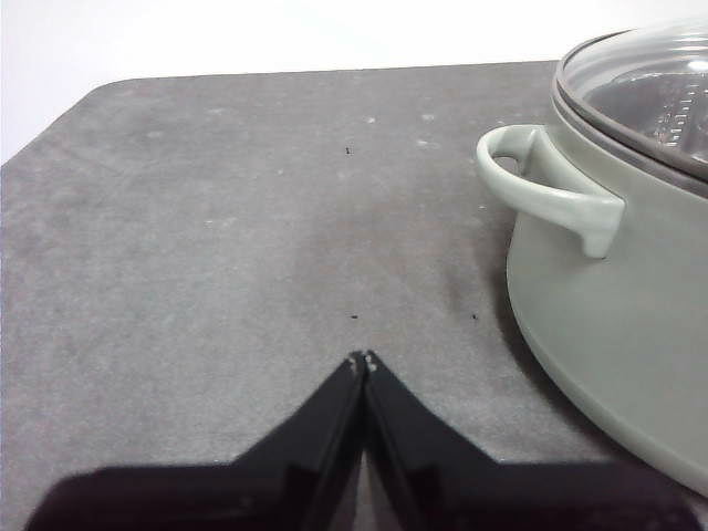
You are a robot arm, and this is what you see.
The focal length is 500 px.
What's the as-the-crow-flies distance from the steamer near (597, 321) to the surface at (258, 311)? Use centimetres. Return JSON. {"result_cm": 19.9}
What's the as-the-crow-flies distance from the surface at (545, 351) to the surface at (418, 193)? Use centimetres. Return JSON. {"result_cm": 22.8}
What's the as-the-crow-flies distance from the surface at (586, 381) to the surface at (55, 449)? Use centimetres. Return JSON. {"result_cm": 24.9}
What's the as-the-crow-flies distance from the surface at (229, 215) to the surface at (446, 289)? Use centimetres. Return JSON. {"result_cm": 19.5}
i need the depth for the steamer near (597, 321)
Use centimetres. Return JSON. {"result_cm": 19.9}
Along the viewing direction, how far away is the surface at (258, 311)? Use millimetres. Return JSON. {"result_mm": 319}
